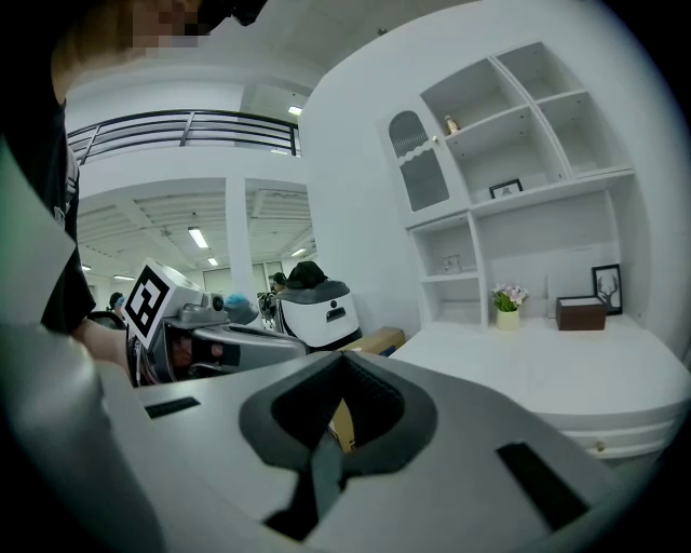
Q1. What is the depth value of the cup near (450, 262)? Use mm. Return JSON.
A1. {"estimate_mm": 651}

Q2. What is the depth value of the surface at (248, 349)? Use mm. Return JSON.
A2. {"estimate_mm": 123}

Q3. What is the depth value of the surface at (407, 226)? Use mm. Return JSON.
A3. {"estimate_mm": 728}

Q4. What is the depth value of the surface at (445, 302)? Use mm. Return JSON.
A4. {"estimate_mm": 859}

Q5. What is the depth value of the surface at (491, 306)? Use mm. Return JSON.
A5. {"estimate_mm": 604}

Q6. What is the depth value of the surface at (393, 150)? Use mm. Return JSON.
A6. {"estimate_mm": 695}

